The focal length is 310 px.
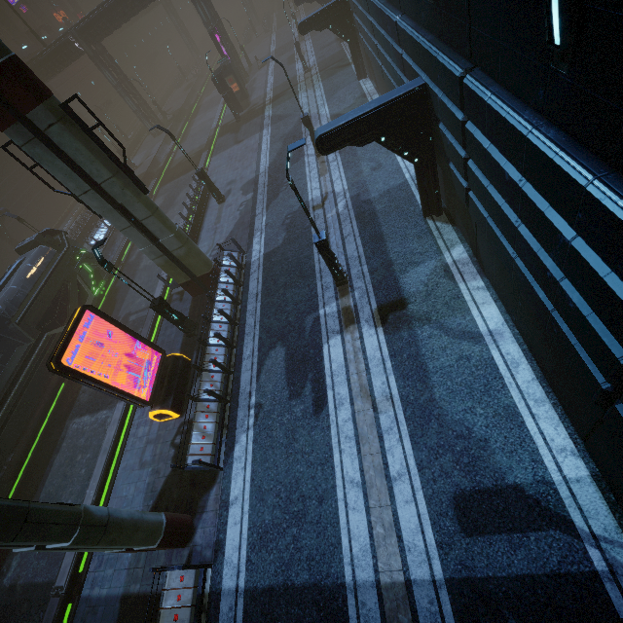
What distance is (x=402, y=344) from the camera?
10156mm

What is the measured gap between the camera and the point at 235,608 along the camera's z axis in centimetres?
795

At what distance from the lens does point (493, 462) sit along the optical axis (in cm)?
745

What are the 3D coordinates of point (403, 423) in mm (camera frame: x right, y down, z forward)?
(2591, 3167, 8773)

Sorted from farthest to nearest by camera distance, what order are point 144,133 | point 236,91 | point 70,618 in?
point 144,133 → point 236,91 → point 70,618

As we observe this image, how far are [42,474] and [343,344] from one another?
1659cm

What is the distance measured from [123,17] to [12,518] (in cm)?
4677

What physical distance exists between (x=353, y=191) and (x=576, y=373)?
13051 millimetres

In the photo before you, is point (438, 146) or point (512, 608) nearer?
point (512, 608)

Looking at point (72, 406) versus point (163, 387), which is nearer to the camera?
point (163, 387)

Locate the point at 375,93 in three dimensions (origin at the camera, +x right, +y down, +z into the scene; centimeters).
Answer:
(442, -1509, 2161)

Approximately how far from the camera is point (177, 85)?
5734cm

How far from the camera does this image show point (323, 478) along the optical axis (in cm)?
884

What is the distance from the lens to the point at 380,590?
7.02m

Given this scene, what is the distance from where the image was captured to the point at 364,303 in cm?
1174

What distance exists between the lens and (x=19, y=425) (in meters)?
15.3

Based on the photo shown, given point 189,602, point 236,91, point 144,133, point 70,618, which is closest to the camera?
point 189,602

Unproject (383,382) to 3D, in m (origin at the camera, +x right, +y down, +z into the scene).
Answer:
(2.23, 2.20, 9.71)

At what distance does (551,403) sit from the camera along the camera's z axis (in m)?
7.63

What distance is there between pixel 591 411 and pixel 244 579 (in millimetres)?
9115

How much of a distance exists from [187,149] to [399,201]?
3266 cm

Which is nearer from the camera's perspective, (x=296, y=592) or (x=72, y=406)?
(x=296, y=592)

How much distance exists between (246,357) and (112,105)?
65324 millimetres
